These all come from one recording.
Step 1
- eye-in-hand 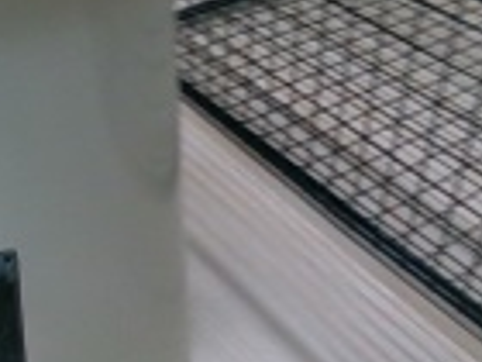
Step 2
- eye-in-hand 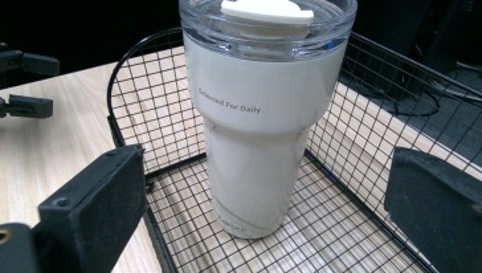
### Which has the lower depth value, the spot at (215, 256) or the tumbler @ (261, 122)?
The tumbler @ (261, 122)

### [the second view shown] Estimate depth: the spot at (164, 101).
451 millimeters

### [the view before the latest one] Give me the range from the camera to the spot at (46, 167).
144 millimeters

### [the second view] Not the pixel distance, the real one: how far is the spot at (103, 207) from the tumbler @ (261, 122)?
107 millimeters

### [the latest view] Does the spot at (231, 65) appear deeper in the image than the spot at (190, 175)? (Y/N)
N

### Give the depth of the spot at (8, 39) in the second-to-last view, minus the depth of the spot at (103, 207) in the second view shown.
57 millimeters

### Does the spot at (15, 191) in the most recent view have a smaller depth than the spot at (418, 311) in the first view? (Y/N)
N

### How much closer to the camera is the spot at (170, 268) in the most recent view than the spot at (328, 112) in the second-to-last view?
93 millimeters

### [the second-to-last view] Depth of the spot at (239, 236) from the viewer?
273 millimeters

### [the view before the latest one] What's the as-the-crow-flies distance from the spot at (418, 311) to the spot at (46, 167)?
145 millimeters

